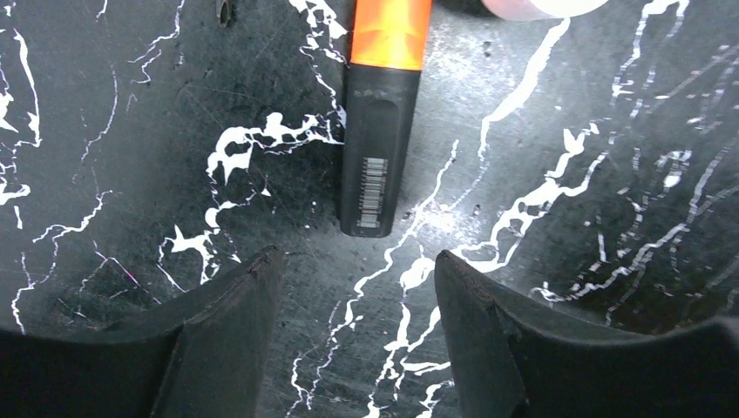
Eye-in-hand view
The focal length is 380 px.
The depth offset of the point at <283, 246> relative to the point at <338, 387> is -1.6 inches.
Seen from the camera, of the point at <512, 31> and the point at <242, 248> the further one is the point at <242, 248>.
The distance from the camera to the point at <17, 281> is 7.2 inches.
